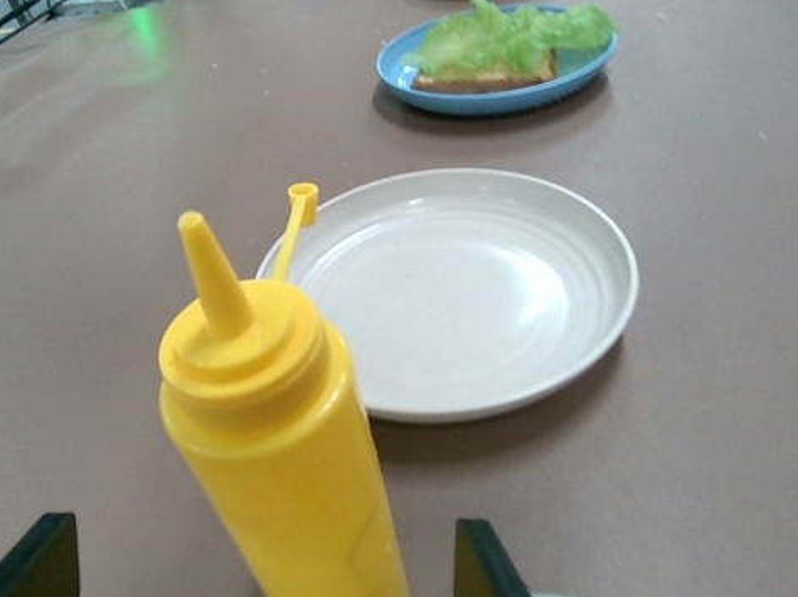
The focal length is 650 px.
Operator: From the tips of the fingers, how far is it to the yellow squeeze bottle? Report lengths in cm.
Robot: Approximately 4.1 cm.
